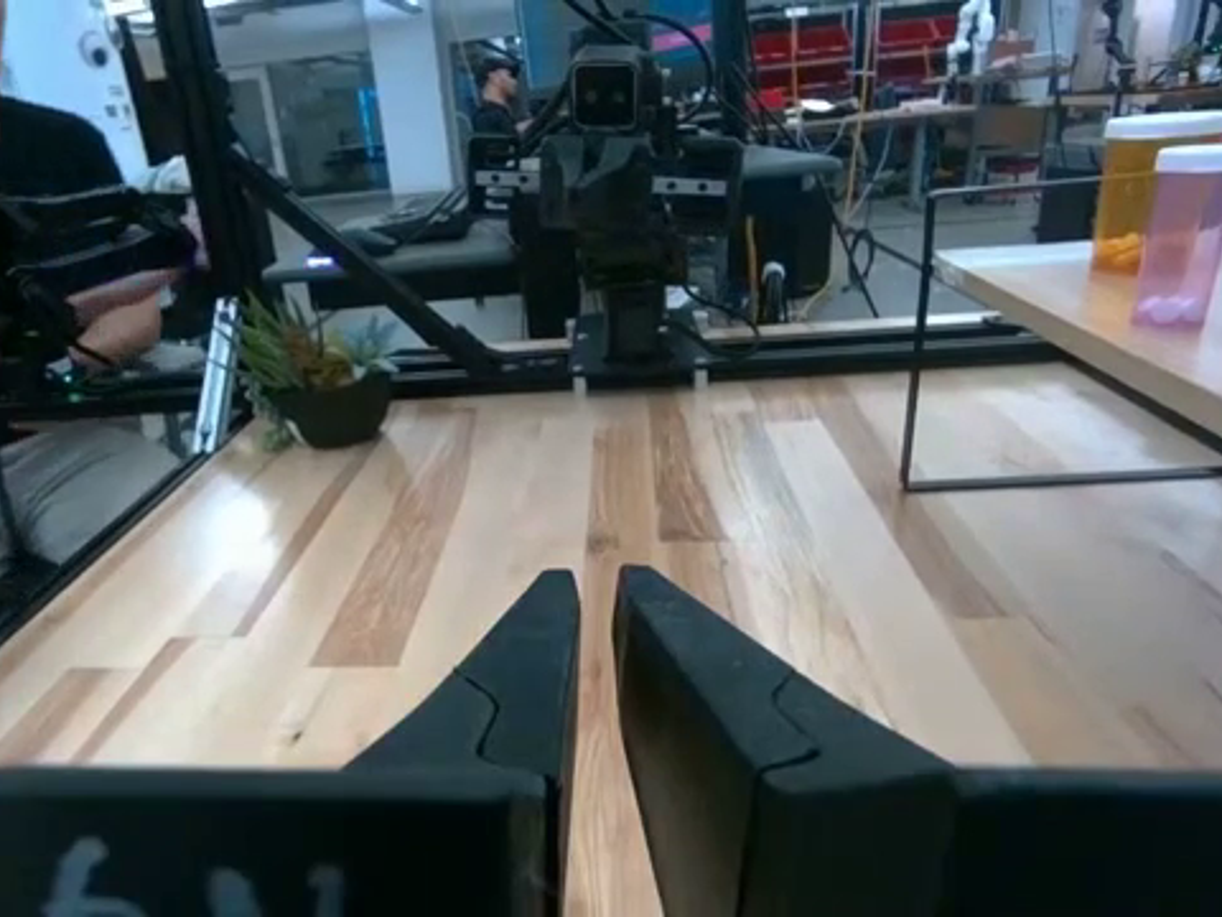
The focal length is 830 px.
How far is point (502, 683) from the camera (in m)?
0.07
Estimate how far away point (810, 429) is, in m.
0.62
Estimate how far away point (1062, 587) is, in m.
0.41
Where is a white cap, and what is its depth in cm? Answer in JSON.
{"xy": [1172, 126], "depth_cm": 34.7}
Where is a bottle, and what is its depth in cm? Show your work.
Position in the image: (1200, 169)
Edges: (1180, 326), (1208, 147)
Size in pixels = sqrt((1208 - 1180)**2 + (326 - 147)**2) = 181 px
Actual size ~ 6.1 cm
Depth = focal length * actual size / size in pixels = 830 * 6.1 / 181 = 28.0 cm
